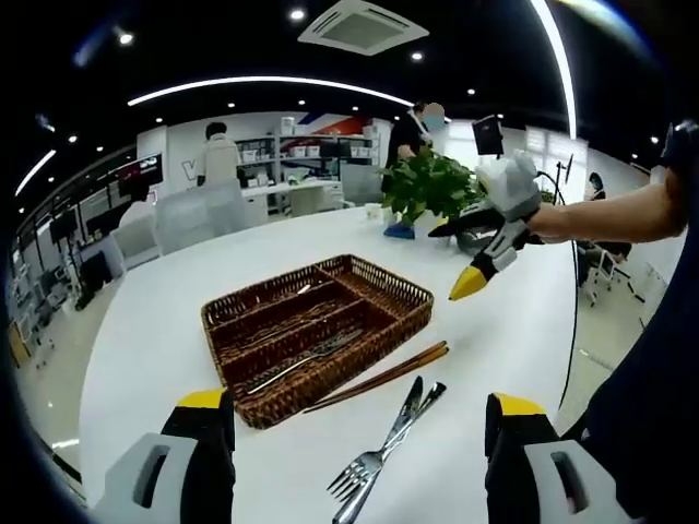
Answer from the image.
What is the depth value of point (285, 325) in cm? A rough figure will do.
Maybe 38 cm.

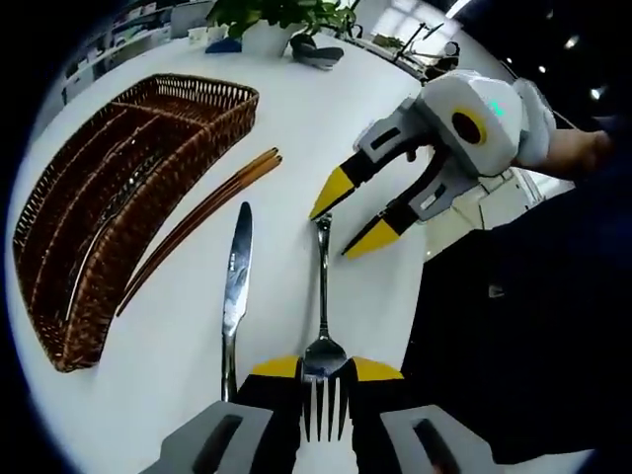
What is the depth value of point (161, 283) in cm? A rough figure will do.
Maybe 13 cm.

